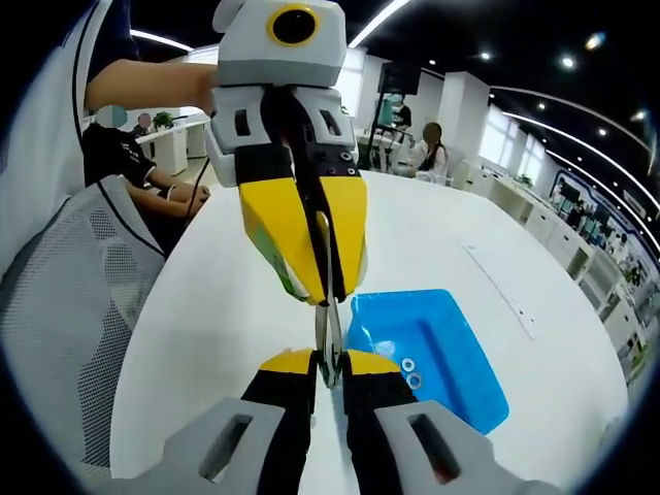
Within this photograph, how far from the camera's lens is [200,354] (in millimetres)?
171

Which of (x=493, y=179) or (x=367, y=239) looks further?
(x=493, y=179)

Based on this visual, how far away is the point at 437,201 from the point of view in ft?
2.14

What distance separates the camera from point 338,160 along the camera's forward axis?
0.09 metres

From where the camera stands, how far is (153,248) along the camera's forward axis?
0.790ft

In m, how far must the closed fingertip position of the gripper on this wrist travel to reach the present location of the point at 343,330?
0.11

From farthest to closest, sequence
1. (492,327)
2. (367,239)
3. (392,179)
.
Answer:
(392,179), (367,239), (492,327)

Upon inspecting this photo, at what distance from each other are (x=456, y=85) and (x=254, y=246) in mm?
4611

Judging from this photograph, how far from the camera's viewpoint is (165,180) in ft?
2.17

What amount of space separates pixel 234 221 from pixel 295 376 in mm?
356

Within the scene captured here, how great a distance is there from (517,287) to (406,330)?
0.33 m

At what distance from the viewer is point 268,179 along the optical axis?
76mm

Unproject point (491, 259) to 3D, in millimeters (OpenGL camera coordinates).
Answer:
(371, -16, -412)

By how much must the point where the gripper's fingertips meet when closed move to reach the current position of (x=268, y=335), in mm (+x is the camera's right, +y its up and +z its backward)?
(-70, -25, -83)

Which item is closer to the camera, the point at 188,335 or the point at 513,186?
the point at 188,335

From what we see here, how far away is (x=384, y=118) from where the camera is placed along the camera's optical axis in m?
1.60

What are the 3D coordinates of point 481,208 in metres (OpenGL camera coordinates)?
(0.609, 0.179, -0.732)

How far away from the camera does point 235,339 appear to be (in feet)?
0.64

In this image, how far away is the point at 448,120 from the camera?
3151mm

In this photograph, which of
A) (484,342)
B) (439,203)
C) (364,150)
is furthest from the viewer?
(364,150)

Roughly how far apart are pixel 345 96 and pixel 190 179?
315.7 centimetres

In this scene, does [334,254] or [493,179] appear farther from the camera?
[493,179]

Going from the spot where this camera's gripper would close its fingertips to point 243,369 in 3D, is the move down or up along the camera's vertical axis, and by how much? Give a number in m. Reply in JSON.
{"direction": "down", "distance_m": 0.049}

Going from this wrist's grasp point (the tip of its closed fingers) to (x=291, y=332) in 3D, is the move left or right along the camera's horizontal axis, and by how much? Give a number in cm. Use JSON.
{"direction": "left", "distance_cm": 4.7}

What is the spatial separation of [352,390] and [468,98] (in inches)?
182.44

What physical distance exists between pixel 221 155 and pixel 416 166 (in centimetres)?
234.7

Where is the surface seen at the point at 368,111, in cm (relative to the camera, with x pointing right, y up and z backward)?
(70.9, 275.6, -359.7)
